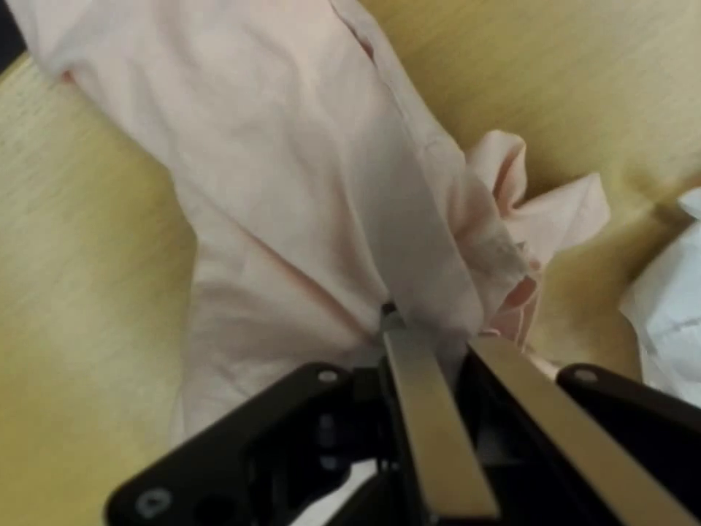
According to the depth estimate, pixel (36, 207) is 22.7 cm from the camera.
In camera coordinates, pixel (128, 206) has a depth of 22.9 cm.
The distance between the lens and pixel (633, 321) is 23.6 cm.
